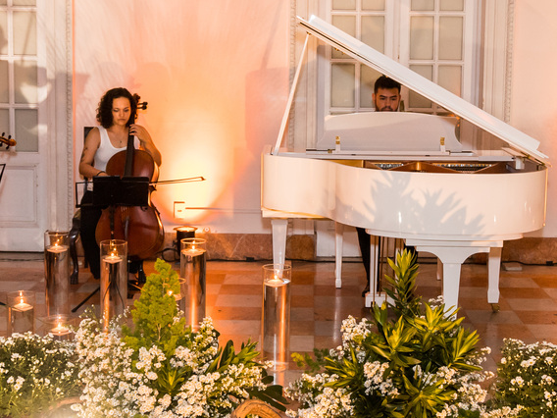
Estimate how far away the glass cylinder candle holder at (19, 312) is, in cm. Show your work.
Opposite edges: (21, 290), (21, 332)
Actual size ~ 17.7 cm
Apparent size = 332 - 290 = 42 px
Focal length ~ 910 px
Distance from the camera = focal length * actual size / apparent size = 910 * 17.7 / 42 = 383.5 cm
